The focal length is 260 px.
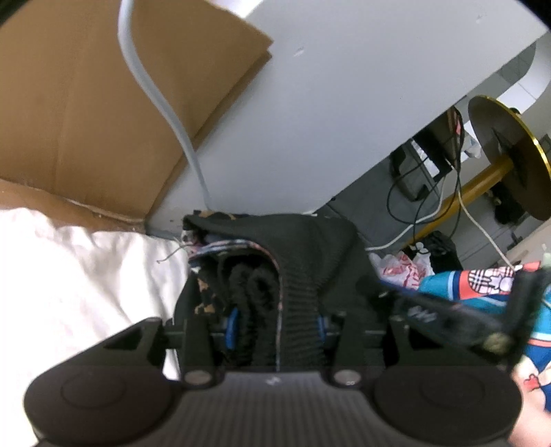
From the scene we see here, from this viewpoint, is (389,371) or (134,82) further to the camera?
(134,82)

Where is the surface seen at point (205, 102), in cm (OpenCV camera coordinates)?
(-4.9, -10.1, 16.1)

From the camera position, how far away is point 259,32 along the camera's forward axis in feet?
0.400

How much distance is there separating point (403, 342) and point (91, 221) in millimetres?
256

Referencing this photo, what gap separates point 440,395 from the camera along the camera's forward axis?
0.148 feet

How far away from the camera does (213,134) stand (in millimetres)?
205

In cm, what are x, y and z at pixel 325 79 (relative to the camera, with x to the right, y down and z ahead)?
(4.5, -14.0, 18.5)

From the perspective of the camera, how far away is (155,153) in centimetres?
18.9

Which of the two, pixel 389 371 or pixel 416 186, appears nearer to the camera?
pixel 389 371

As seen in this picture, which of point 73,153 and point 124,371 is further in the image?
point 73,153

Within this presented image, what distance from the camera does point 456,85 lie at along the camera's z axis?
7.79 inches

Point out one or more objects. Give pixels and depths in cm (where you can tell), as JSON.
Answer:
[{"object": "blue cartoon-print garment", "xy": [482, 285], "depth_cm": 25.6}, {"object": "gold-rimmed round table", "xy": [506, 155]}, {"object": "flattened cardboard box", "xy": [86, 103], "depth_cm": 13.1}, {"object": "grey cable", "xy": [151, 89]}, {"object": "black knit garment", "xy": [303, 248]}, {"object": "white sheet", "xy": [69, 275], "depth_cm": 14.4}]

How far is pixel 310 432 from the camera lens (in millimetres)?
41

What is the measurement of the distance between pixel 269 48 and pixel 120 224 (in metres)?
0.212

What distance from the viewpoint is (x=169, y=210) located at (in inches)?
10.14

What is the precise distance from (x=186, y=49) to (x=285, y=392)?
7.15 inches

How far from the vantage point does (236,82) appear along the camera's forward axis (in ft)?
0.503

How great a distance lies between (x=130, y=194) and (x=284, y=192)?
0.563 ft
